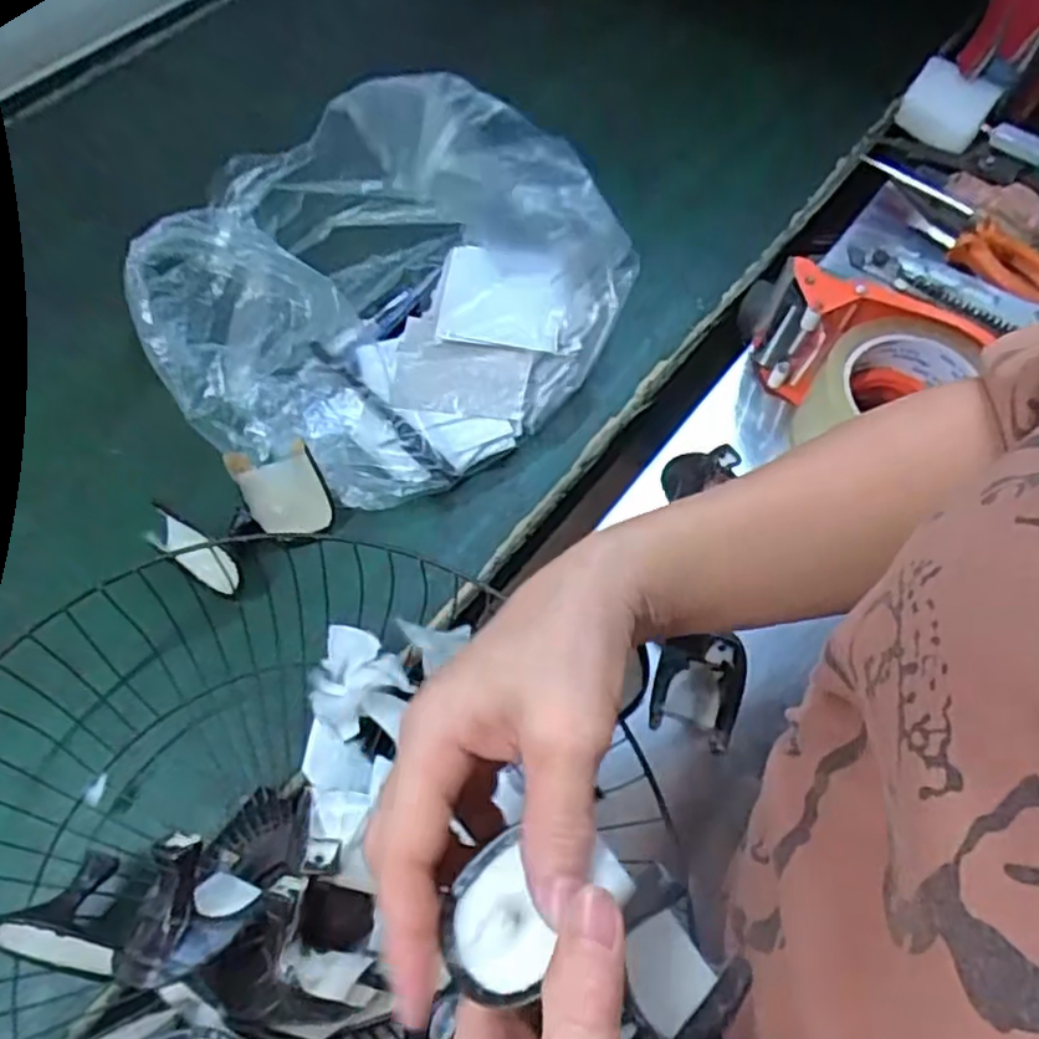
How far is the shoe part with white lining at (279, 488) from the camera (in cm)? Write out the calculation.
Endpoints: (223, 456), (331, 525)
Actual size ≈ 7.5 cm
Apparent size = √((331 − 223)² + (525 − 456)²) = 128 px
Focal length ≈ 820 px
Distance = focal length × actual size ÷ apparent size = 820 × 7.5 ÷ 128 = 48.0 cm
